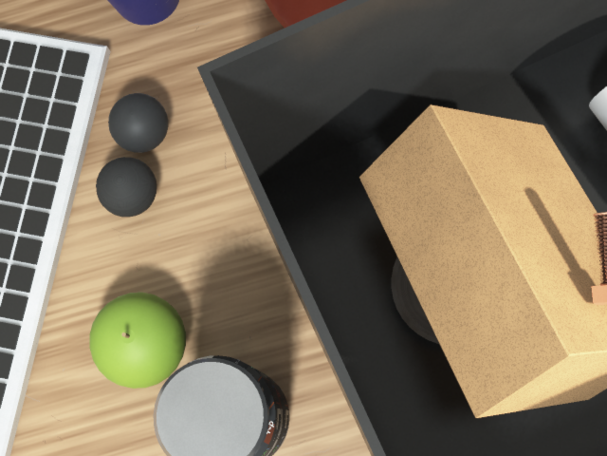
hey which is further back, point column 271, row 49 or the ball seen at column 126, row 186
The ball seen at column 126, row 186
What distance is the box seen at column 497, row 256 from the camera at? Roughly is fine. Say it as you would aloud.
Forty-seven centimetres
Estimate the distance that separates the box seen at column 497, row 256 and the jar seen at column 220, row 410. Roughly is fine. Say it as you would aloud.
Sixteen centimetres
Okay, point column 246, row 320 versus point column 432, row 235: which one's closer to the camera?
Point column 432, row 235
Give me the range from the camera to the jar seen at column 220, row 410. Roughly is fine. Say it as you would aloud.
Forty-seven centimetres
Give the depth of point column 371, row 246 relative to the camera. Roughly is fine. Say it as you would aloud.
Sixty-two centimetres
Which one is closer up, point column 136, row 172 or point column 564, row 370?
Point column 564, row 370
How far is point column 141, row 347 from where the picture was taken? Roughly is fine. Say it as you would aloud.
Fifty-seven centimetres
